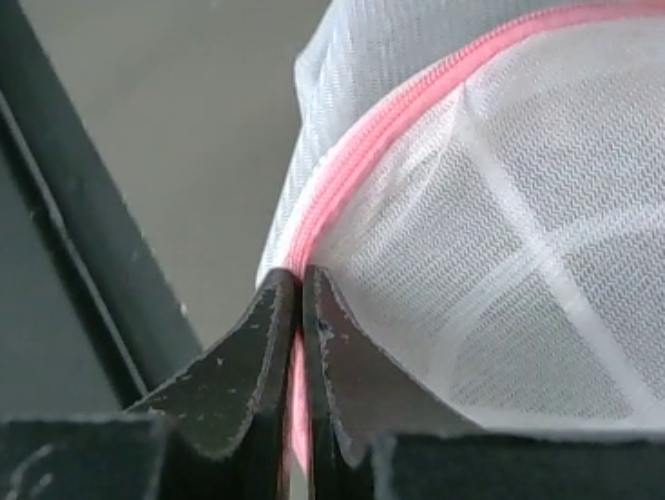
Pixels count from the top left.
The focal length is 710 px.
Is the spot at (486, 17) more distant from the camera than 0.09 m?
Yes
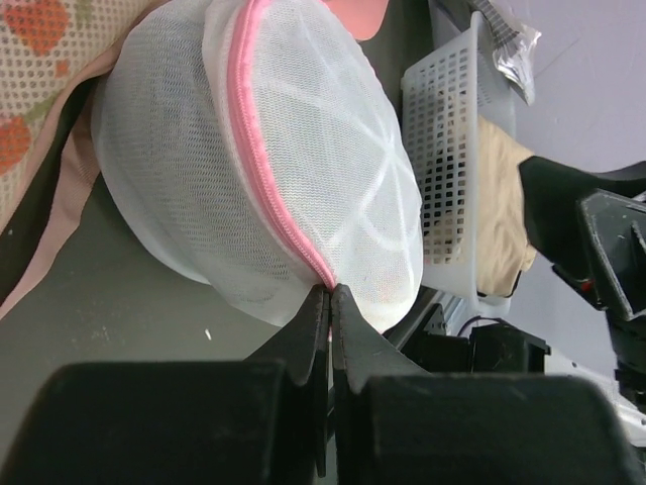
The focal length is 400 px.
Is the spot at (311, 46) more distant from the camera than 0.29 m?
No
